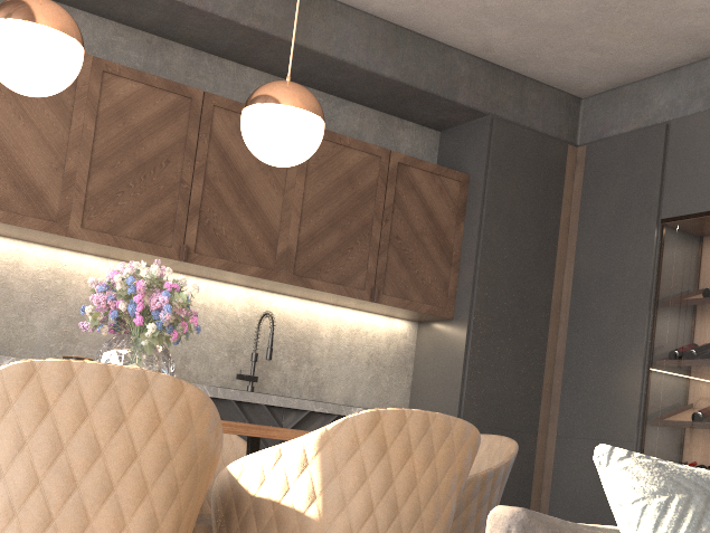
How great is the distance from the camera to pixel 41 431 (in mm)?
1643

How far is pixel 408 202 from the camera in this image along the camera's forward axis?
223 inches

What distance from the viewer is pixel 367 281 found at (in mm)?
5460

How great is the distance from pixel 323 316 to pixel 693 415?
6.87ft

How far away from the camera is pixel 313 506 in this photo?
1.95 metres

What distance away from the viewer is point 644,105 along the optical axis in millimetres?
5799

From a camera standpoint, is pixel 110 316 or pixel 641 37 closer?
pixel 110 316

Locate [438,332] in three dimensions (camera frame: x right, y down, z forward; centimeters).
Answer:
(50, 39, 584)

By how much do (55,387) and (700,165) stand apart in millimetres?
4442

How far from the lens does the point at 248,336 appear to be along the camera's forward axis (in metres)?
5.43

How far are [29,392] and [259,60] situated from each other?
407 cm

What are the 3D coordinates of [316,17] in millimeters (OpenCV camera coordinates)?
(-196, -1278, 5285)

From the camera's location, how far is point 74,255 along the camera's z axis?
16.3 feet

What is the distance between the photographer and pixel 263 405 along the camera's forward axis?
4780 mm

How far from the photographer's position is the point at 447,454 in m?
2.06

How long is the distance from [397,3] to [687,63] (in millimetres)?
1645

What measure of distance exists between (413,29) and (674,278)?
1.97 meters

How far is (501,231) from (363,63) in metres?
1.25

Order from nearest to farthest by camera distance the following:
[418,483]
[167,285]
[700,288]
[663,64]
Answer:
1. [418,483]
2. [167,285]
3. [700,288]
4. [663,64]

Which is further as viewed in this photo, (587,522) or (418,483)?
(587,522)

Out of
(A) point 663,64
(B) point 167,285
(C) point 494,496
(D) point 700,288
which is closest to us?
(B) point 167,285

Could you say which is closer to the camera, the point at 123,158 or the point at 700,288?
the point at 123,158

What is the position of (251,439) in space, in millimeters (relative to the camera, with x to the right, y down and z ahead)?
(-314, 522, 2946)
